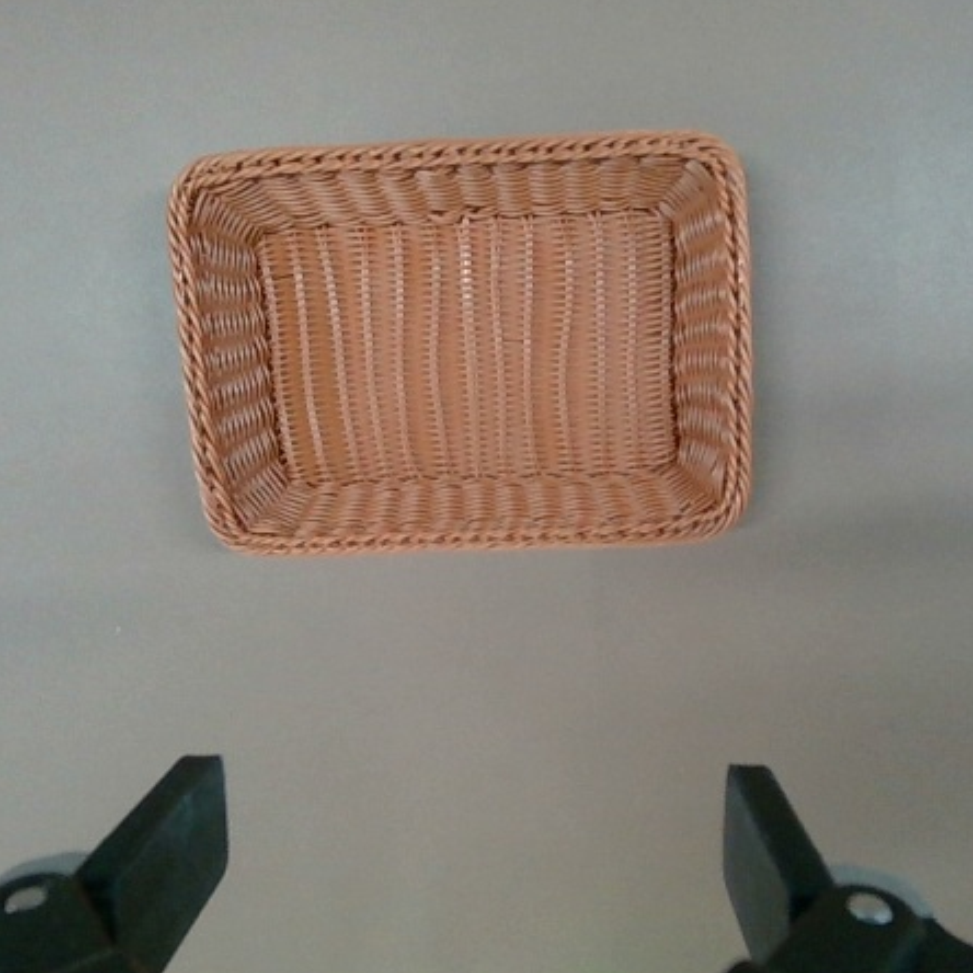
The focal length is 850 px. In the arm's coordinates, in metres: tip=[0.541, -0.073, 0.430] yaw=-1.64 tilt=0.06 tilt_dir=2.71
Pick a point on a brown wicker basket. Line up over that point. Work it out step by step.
Brown wicker basket: at (459, 342)
Going straight down, the gripper lands at: (528, 495)
Gap right in the picture ≈ -0.046 m
Gap up in the picture ≈ 0.102 m
Picture right, in the arm's axes = (cos(yaw), sin(yaw)) = (cos(-1.64), sin(-1.64)) = (-0.069, -0.998)
Picture up, in the arm's axes = (-sin(yaw), cos(yaw)) = (0.998, -0.069)
Move = gap right · picture right + gap up · picture up = -0.046 · (-0.069, -0.998) + 0.102 · (0.998, -0.069) = (0.105, 0.039) m
Goal = tip + move = (0.541, -0.073) + (0.105, 0.039) = (0.646, -0.034) m
Length of the move = √(0.105² + 0.039²) = 0.112 m
Lined up before the move (within 0.02 m)? 0.112 ≥ 0.02, so no
